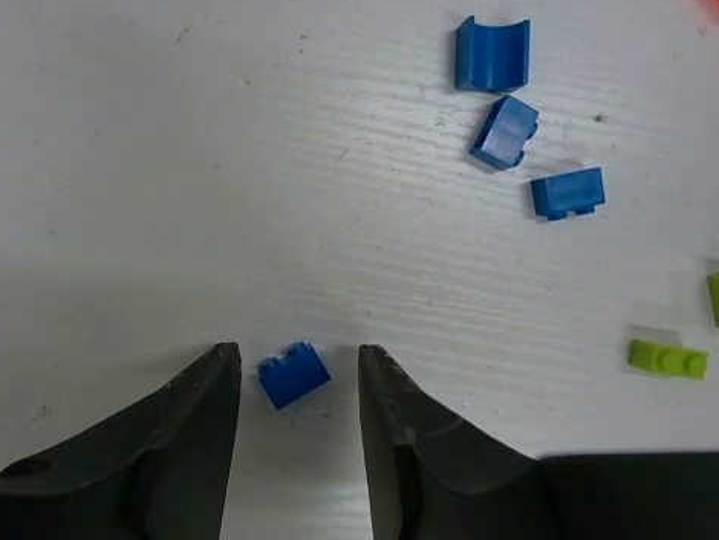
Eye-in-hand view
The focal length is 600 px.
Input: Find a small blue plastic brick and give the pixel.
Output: <294, 375>
